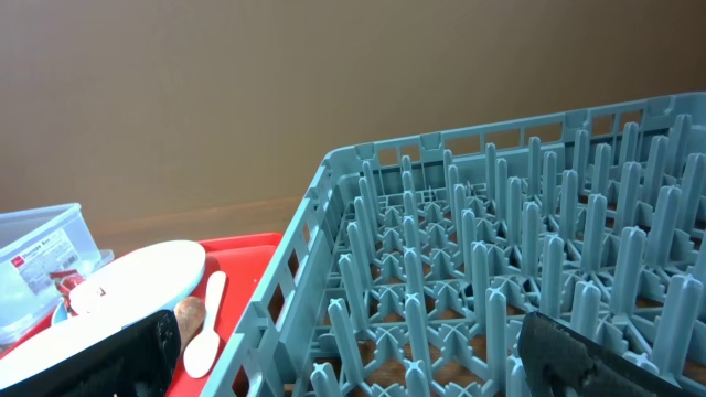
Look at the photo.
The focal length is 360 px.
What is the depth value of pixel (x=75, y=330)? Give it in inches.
14.6 inches
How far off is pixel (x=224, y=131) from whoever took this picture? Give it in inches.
24.4 inches
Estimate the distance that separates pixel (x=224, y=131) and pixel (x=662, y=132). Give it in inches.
25.3 inches
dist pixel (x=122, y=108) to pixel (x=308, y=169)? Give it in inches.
13.4 inches
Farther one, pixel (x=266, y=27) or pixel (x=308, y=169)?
pixel (x=308, y=169)
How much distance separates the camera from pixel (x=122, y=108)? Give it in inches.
24.4 inches
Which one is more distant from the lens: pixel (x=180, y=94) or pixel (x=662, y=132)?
pixel (x=180, y=94)
